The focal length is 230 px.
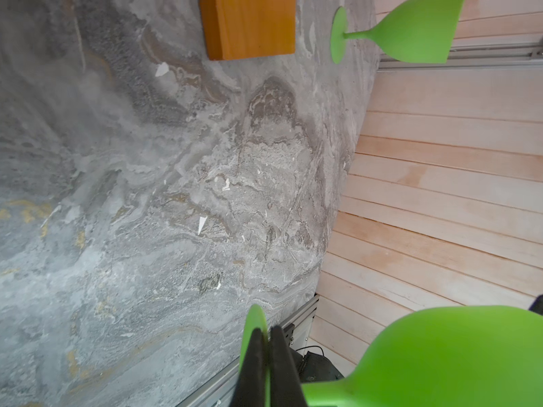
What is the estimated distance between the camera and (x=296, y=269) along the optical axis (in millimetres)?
508

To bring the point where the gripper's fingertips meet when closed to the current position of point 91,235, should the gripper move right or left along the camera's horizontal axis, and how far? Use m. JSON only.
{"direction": "left", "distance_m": 0.120}

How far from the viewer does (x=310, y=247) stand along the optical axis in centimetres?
54.5

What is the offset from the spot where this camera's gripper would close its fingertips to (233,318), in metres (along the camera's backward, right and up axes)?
(-0.236, -0.054, -0.105)

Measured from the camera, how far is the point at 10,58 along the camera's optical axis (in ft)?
0.35

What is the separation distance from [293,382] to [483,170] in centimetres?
75.9

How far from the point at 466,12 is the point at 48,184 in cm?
77.3

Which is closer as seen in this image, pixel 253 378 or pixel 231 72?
pixel 253 378

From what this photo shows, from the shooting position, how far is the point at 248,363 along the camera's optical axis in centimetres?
7.3

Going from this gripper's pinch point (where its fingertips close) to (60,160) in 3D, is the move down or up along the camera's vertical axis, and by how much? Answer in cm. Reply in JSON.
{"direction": "up", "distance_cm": 7.6}

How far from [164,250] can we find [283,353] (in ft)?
0.53

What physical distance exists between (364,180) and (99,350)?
2.343 ft

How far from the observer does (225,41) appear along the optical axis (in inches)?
7.19

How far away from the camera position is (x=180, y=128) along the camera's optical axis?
18.9 centimetres

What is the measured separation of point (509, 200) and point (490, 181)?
0.185ft

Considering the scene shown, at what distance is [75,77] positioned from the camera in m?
0.13

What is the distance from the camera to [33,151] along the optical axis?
120mm

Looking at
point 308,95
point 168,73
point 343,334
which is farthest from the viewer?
point 343,334

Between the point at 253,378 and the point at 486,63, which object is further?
the point at 486,63

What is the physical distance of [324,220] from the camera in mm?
590

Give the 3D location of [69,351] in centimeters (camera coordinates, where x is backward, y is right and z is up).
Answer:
(-15.6, -14.3, -9.8)

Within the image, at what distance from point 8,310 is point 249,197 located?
0.22 metres

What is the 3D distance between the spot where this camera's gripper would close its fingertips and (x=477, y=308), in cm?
11.4

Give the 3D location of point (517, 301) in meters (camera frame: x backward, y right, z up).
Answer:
(-0.554, 0.591, -0.221)

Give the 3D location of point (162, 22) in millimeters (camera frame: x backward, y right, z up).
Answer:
(-159, -76, 117)

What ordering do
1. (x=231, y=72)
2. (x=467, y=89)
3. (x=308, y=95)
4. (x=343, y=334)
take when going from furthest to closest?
(x=343, y=334), (x=467, y=89), (x=308, y=95), (x=231, y=72)

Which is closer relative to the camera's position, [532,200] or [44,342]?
[44,342]
